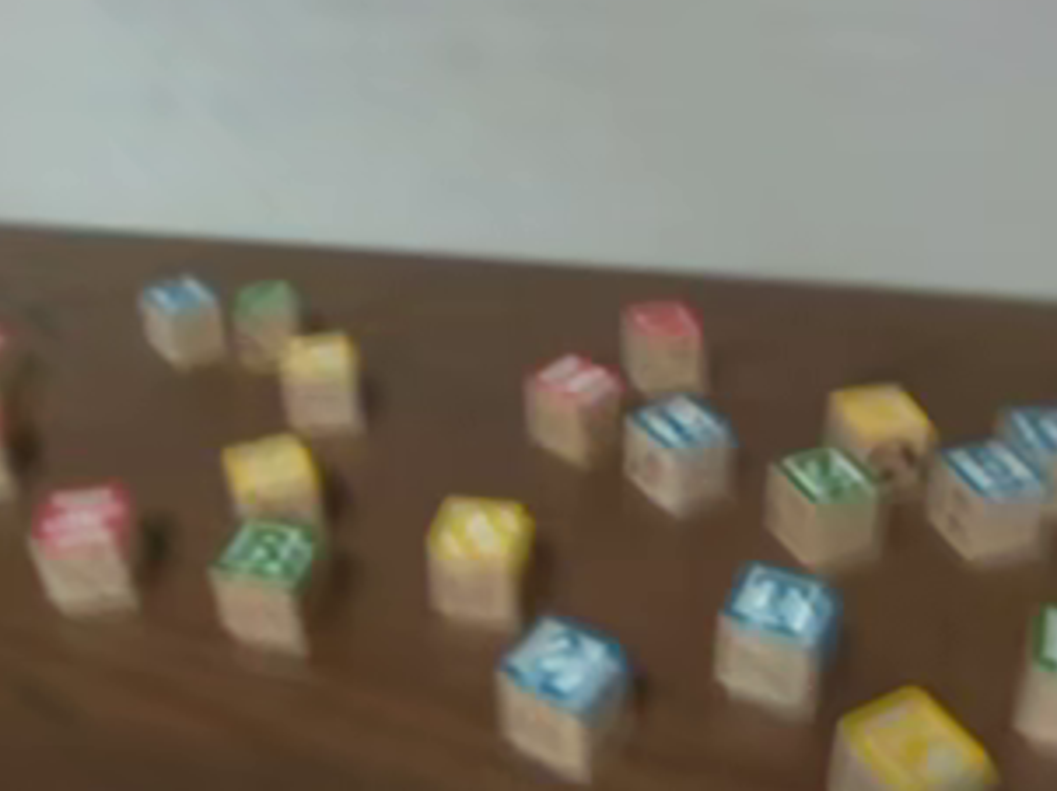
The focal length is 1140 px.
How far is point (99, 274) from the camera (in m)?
0.654
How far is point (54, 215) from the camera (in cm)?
71.5
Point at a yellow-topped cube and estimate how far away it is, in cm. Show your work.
Location: (873, 425)
Edges: (834, 392), (923, 461)
Size in pixels = √((923 − 834)² + (461 − 392)²) = 113 px
Physical size ≈ 4.3 cm
Distance = focal length × physical size ÷ size in pixels = 1140 × 4.3 ÷ 113 = 43.4 cm
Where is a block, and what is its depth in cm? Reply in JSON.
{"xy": [911, 771], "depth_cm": 30.1}
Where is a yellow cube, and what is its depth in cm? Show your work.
Location: (274, 481)
Edges: (225, 479), (320, 479)
Size in pixels = 320 − 225 = 95 px
Physical size ≈ 3.6 cm
Distance = focal length × physical size ÷ size in pixels = 1140 × 3.6 ÷ 95 = 43.2 cm
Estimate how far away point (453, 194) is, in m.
0.634
